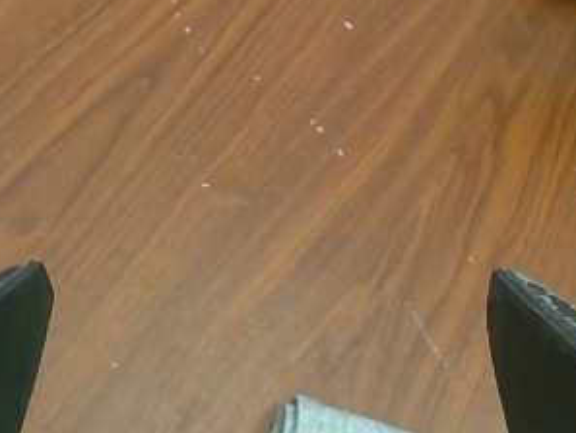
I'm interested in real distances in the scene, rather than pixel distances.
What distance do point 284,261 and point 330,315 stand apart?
0.038 meters

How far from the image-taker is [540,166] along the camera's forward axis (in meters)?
0.483

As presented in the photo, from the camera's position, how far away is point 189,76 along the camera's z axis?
1.499ft

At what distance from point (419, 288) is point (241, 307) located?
100 millimetres

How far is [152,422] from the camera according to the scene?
352mm

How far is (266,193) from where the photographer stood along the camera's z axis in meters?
0.427

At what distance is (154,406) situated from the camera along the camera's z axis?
35.5 cm

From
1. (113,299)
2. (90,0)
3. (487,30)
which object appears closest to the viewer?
(113,299)

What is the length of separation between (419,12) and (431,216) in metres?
0.171

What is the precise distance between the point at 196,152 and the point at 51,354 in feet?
0.447

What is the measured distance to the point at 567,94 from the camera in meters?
0.523

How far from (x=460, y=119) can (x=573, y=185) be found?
83 millimetres

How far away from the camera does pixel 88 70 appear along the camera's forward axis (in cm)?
44.2

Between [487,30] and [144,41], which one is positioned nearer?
[144,41]

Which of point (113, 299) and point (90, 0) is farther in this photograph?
point (90, 0)

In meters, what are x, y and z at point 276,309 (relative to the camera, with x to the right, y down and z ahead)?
(-0.006, 0.047, 0.393)

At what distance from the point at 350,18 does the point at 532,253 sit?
0.655ft

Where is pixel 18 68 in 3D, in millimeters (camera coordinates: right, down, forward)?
(-155, -85, 432)

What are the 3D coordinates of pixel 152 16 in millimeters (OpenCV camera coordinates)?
(-86, -127, 475)

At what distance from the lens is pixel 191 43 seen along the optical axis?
0.470 m

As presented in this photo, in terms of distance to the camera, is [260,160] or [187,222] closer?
[187,222]

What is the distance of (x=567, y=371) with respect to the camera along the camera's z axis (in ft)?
0.346

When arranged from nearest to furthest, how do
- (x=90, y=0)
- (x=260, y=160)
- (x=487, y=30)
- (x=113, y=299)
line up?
(x=113, y=299) < (x=260, y=160) < (x=90, y=0) < (x=487, y=30)
